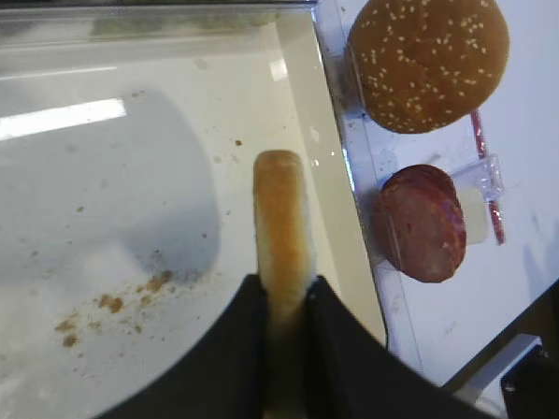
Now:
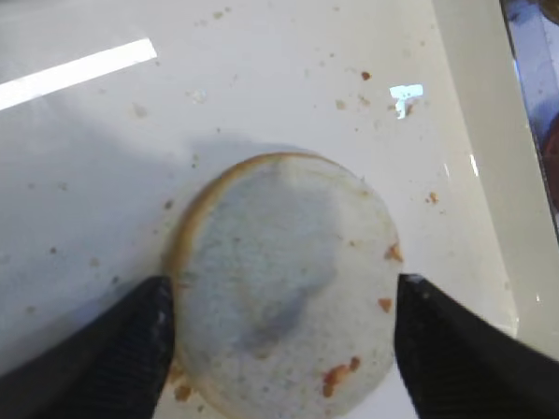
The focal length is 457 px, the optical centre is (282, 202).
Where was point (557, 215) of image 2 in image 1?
[380, 257]
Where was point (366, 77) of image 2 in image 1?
[239, 144]
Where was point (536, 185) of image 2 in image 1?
[356, 231]
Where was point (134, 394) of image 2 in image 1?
on the gripper
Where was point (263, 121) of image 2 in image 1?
[159, 162]
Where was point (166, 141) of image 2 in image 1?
[90, 167]
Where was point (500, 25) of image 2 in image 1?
[332, 122]
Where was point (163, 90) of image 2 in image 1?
[92, 135]
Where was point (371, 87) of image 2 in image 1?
[242, 151]
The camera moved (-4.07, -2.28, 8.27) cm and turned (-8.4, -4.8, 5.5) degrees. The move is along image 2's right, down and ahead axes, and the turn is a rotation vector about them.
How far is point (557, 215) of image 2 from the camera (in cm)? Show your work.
Same point in image 1: (380, 257)
Lens distortion: small
With the camera's turn undone = (380, 257) rotated by (8.4, 4.8, -5.5) degrees = (422, 179)
Disparity in x = 422 − 557 = -135 px
Pixels from centre = 422 − 282 = 140 px
Depth = (focal length × move right − pixels from centre × move ahead) ÷ disparity = (457 × (-4.07) − 140 × 8.27) ÷ (-135) = (-1859.99 − 1157.8) ÷ (-135) = -3017.79 ÷ (-135) = 22.4 cm
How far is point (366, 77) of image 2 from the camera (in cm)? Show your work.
Same point in image 1: (239, 144)
Lens distortion: small
With the camera's turn undone = (239, 144) rotated by (8.4, 4.8, -5.5) degrees = (268, 77)
Disparity in x = 268 − 366 = -98 px
Pixels from centre = 268 − 282 = -14 px
Depth = (focal length × move right − pixels from centre × move ahead) ÷ disparity = (457 × (-4.07) − (-14) × 8.27) ÷ (-98) = (-1859.99 − (-115.78)) ÷ (-98) = -1744.21 ÷ (-98) = 17.8 cm
